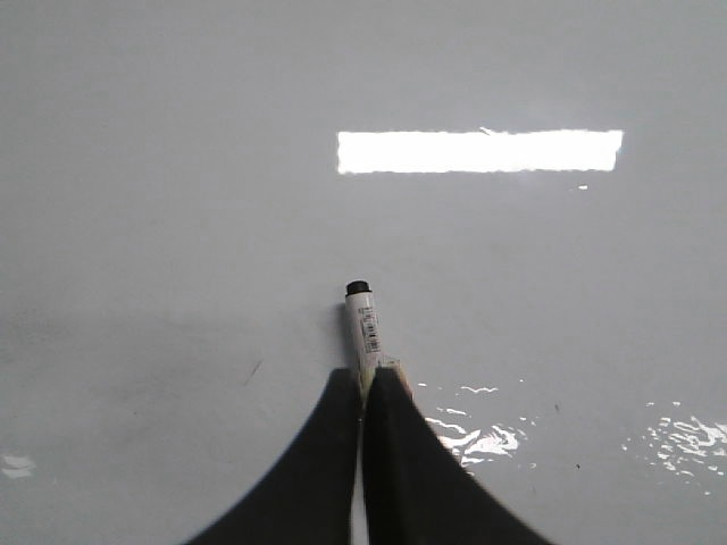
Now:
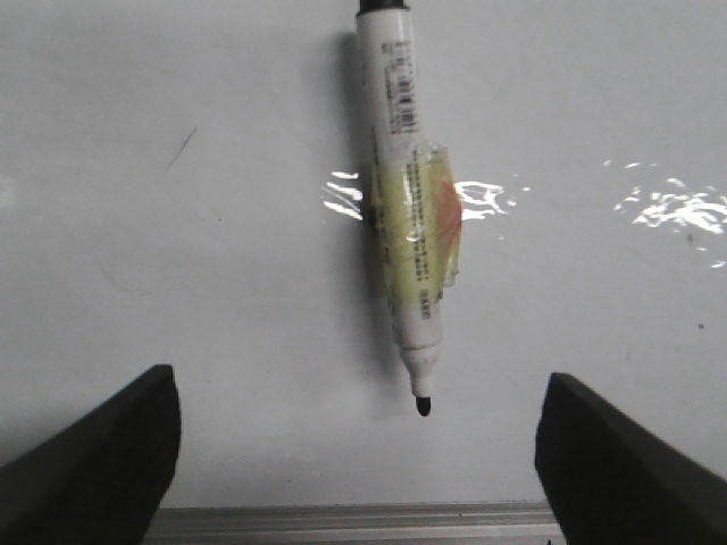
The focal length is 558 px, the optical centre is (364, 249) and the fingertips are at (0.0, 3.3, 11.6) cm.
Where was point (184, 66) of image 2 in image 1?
[256, 328]
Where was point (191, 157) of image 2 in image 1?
[258, 377]
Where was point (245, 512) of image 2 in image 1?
out of view
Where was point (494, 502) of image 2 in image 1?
out of view
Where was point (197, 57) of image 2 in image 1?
[263, 323]
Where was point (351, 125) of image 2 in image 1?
[346, 352]
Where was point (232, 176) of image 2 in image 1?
[281, 385]
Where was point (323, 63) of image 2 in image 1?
[330, 320]
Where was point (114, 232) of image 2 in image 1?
[213, 424]
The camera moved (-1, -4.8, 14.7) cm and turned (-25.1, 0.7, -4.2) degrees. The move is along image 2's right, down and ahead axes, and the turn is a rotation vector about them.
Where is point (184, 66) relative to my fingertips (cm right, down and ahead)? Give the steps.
Same point in image 1: (256, 328)
Lens distortion: small
With the camera's turn undone = (256, 328) rotated by (25.1, -0.7, 4.2) degrees = (248, 69)
Parallax in x = 248 - 184 = 64 px
Pixels from centre = 248 - 364 = -116 px
Depth = (focal length × move right - pixels from centre × move ahead) / parallax = (558 × (-1) - (-116) × 14.7) / 64 = (-558 - (-1705.2)) / 64 = 1147.2 / 64 = 17.9 cm
Right of the camera = (x - centre x) × depth / focal length = (184 - 364) × 17.9 / 558 = -5.8 cm
Down from the camera = (y - centre y) × depth / focal length = (66 - 249) × 17.9 / 558 = -5.9 cm
Offset = (right, down, depth) - fingertips = (-5.8, -5.9, 17.9) - (0.0, 3.3, 11.6) = (-5.8, -9.2, 6.3) cm
Would the fingertips close on that exact spot? no
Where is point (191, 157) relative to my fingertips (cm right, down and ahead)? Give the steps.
Same point in image 1: (258, 377)
Lens distortion: small
With the camera's turn undone = (258, 377) rotated by (25.1, -0.7, 4.2) degrees = (251, 120)
Parallax in x = 251 - 191 = 60 px
Pixels from centre = 251 - 364 = -113 px
Depth = (focal length × move right - pixels from centre × move ahead) / parallax = (558 × (-1) - (-113) × 14.7) / 60 = (-558 - (-1661.1)) / 60 = 1103.1 / 60 = 18.4 cm
Right of the camera = (x - centre x) × depth / focal length = (191 - 364) × 18.4 / 558 = -5.7 cm
Down from the camera = (y - centre y) × depth / focal length = (157 - 249) × 18.4 / 558 = -3.0 cm
Offset = (right, down, depth) - fingertips = (-5.7, -3.0, 18.4) - (0.0, 3.3, 11.6) = (-5.7, -6.3, 6.8) cm
Would the fingertips close on that exact spot? no
